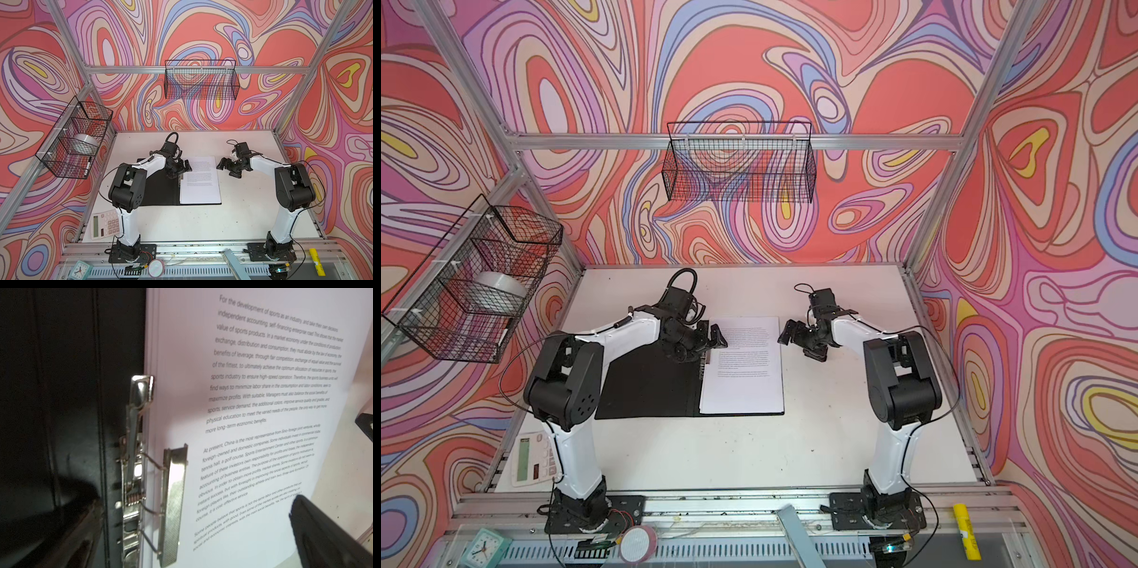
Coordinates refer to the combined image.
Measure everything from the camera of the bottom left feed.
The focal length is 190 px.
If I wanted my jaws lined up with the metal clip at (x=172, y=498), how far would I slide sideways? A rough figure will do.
It comes to 0.01 metres to the left.
